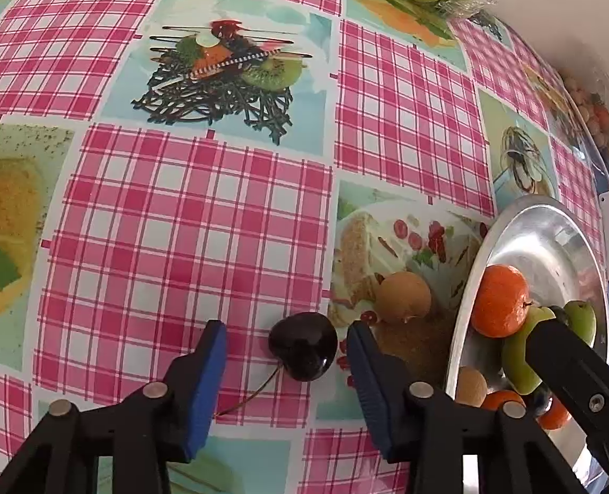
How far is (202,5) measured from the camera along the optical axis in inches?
6.11

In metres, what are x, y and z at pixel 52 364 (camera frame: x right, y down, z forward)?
(-0.103, 0.049, 0.098)

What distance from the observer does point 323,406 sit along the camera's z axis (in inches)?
5.23

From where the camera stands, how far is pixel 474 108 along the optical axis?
0.214 m

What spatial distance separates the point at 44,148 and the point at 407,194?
0.621 feet

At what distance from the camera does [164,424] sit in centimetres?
6.5

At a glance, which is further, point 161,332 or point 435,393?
point 161,332

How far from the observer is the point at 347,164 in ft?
0.530

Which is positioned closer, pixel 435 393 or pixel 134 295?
pixel 435 393

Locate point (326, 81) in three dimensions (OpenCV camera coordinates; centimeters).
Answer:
(1.4, -9.5, 17.0)

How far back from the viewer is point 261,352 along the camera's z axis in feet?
0.426

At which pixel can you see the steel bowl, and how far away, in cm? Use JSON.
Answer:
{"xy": [545, 226], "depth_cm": 18.8}

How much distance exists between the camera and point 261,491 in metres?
0.115

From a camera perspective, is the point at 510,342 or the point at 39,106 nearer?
the point at 39,106

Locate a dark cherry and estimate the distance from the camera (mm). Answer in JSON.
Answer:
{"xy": [302, 346], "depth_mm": 118}

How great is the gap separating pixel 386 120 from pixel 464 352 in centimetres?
14.2

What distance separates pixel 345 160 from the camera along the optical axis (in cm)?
16.2

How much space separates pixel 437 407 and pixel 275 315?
8.1cm

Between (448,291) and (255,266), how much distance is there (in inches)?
4.21

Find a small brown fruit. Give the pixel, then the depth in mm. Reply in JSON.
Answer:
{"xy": [404, 298], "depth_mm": 134}
